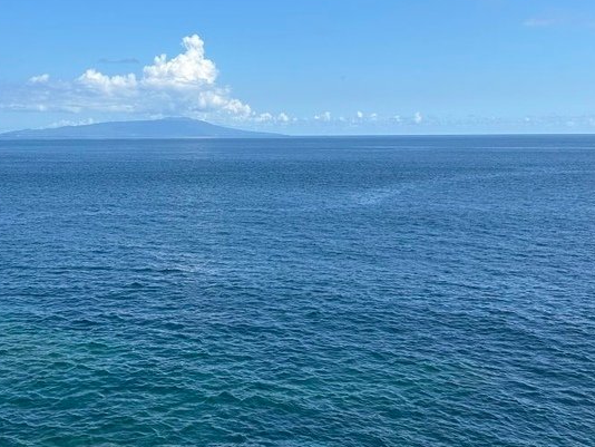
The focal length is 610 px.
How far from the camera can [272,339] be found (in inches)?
2954

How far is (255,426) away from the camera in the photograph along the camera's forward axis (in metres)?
56.3

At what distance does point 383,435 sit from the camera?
56196mm

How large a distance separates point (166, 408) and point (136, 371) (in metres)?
8.23

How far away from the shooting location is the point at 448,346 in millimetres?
74308

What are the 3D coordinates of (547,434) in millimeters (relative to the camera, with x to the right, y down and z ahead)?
(20637, 17626, 57416)

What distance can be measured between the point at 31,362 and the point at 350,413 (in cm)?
3384

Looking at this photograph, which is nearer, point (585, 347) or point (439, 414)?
point (439, 414)

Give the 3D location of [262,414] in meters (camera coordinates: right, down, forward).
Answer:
(-3.55, 17.41, 58.32)

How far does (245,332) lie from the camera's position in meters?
76.8

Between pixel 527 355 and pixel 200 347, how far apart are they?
3597 cm

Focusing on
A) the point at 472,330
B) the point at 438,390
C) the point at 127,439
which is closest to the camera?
the point at 127,439

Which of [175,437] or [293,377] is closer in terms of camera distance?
[175,437]

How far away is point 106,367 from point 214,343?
43.0 feet

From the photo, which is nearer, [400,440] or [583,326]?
[400,440]

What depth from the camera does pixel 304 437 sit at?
55.1m

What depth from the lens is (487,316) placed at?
276ft

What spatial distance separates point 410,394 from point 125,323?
35526 mm

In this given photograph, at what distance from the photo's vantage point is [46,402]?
5758 cm

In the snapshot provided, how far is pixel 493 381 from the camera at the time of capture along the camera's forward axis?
66159mm

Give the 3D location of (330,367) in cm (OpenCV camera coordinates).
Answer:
(306, 1515, 6795)

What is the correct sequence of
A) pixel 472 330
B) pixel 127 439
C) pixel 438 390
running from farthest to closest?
pixel 472 330 > pixel 438 390 > pixel 127 439

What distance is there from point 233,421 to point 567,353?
127 feet
